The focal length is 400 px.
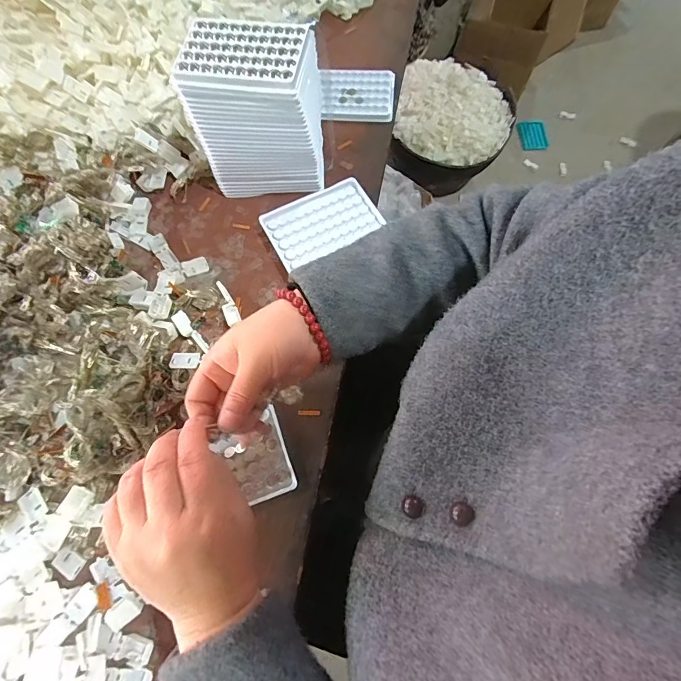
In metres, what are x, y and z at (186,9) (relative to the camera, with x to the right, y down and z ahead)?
(-0.222, -0.475, 0.572)

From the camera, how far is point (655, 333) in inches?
7.65

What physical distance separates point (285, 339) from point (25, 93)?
48.3cm

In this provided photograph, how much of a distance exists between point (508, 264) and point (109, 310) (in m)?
0.394

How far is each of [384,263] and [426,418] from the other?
128 mm

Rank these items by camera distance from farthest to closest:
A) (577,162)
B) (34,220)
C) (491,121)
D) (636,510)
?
(577,162) → (491,121) → (34,220) → (636,510)

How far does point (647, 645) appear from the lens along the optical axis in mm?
159

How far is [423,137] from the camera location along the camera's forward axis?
1.191m

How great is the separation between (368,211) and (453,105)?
0.974 m

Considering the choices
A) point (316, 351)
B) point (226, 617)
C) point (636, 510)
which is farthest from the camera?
point (316, 351)

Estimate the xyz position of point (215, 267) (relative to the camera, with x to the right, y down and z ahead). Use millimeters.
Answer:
(-150, -88, 474)

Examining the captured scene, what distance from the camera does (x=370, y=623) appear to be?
0.236m

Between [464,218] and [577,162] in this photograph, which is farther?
[577,162]

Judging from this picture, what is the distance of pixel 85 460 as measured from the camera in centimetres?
36.5

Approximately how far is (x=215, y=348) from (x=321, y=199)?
0.269 m

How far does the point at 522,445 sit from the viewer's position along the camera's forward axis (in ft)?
0.801

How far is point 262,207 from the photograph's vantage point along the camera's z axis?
1.665ft

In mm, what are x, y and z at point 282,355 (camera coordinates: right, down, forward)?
(-42, 11, 285)

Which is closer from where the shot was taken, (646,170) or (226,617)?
(646,170)

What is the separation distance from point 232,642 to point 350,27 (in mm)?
791

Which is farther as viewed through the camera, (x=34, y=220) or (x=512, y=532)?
(x=34, y=220)

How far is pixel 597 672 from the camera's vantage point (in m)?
0.163

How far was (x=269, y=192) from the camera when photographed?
0.511 meters
